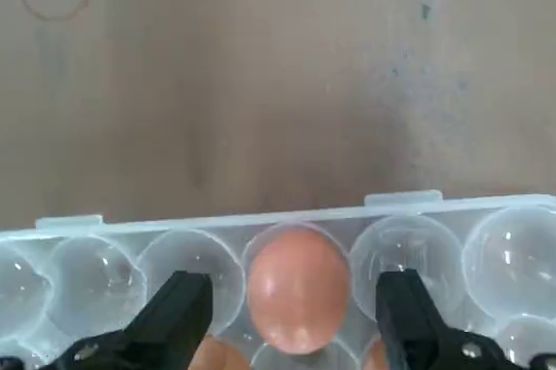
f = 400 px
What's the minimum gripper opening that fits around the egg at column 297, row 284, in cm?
4.0

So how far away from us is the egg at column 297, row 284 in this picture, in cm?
14.9

